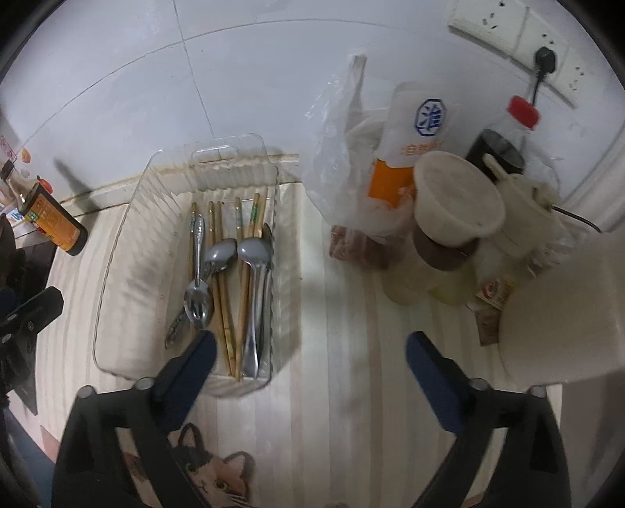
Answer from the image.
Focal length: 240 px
[request] What depth would a depth sensor at the camera report for the surface at (501, 287) in centimetres? Round it. Tell me briefly.
[reply] Close to 26 cm.
[request] I want to know how far the surface at (418, 424) is from the surface at (499, 166). (in centimetres) Round it. Tell me briefly.
[reply] They're about 27 cm apart.
[request] Quick one: depth of the surface at (499, 166) in centimetres? Round it. Tell me briefly.
[reply] I'd say 14 cm.
[request] Between the surface at (418, 424) and the surface at (166, 139), which is nearer the lens? Tell me briefly.
[reply] The surface at (418, 424) is closer.
[request] What distance is the surface at (254, 431) from the camera at in centimetres? Round it. Tell me briefly.
[reply] Around 21 cm.
[request] Depth reading at the surface at (322, 239) in centimetres? Round it. Tell me briefly.
[reply] It's roughly 30 cm from the lens.
[request] how far is the surface at (322, 239) from the surface at (254, 431) in real life
(in centimetres) Round it. Tell me briefly.
[reply] It's about 24 cm.
